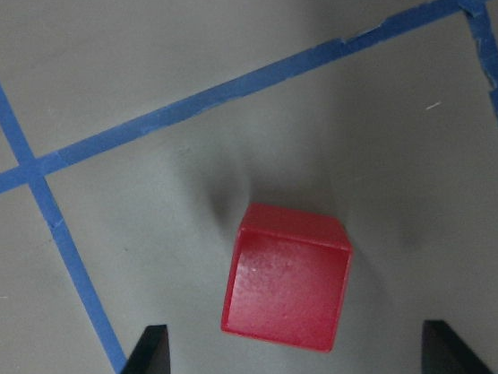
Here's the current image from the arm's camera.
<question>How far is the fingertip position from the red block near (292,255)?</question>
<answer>Around 0.029 m, I'd say.</answer>
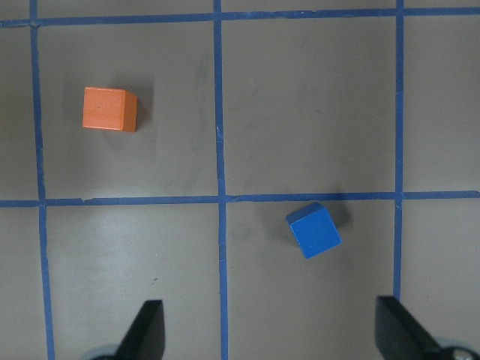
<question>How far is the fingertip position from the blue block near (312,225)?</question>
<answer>Around 0.274 m, I'd say.</answer>
